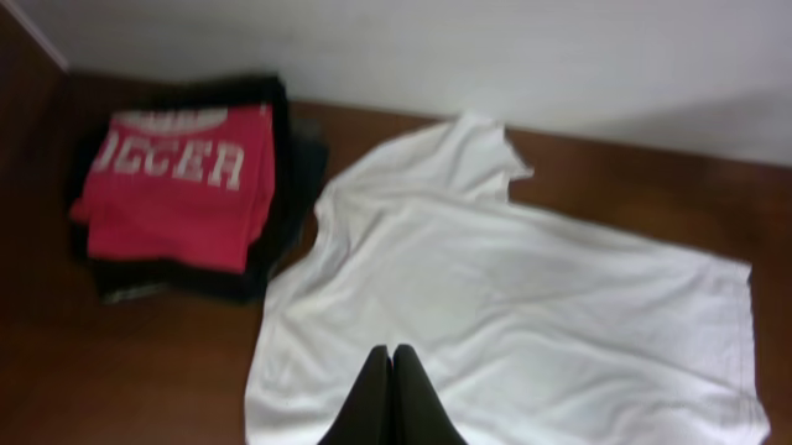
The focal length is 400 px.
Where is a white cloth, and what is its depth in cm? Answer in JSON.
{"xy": [573, 322], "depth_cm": 57.2}
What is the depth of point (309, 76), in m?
0.649
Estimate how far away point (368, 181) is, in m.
0.638
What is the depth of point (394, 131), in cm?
68.2
